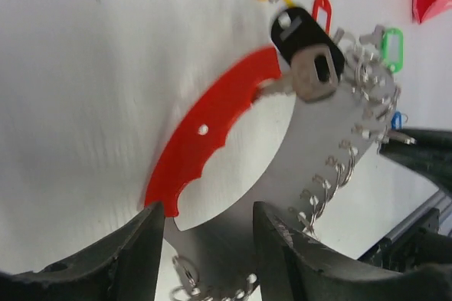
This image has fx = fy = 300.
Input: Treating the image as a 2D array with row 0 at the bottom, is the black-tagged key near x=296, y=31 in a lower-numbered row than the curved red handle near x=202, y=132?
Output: No.
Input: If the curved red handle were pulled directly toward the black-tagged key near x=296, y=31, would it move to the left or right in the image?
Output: Right.
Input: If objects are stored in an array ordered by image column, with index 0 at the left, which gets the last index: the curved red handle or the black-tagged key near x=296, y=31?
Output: The black-tagged key.
